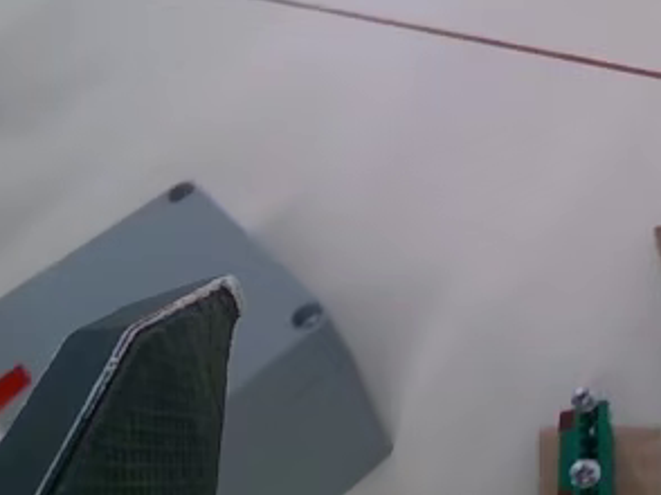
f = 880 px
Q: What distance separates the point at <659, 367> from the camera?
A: The camera is 0.218 m from the point at <659, 367>.
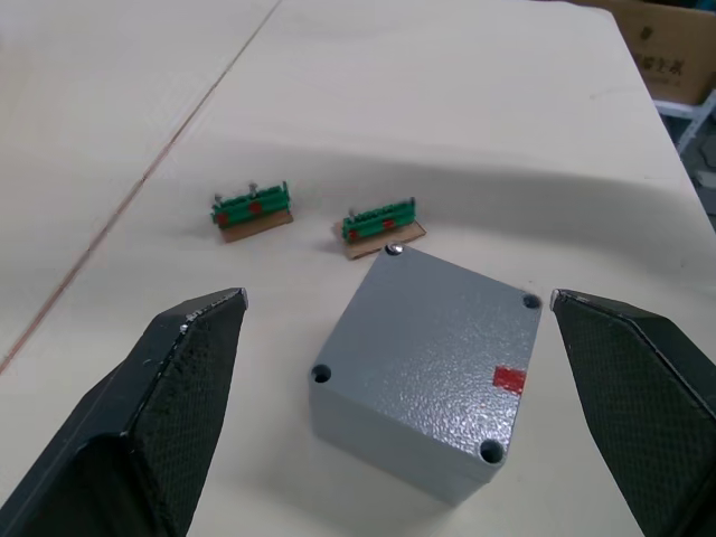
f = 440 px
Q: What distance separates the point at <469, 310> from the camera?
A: The camera is 0.177 m from the point at <469, 310>.
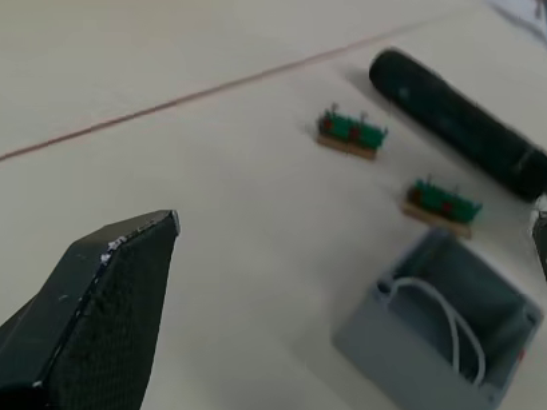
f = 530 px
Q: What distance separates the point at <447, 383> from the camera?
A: The camera is 0.219 m from the point at <447, 383>.
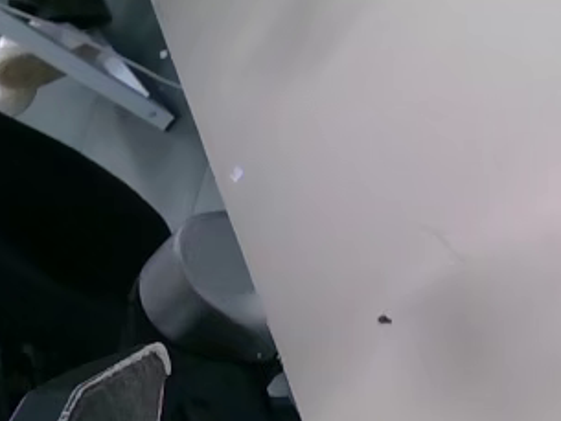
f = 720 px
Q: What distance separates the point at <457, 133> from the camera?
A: The camera is 0.187 m from the point at <457, 133>.
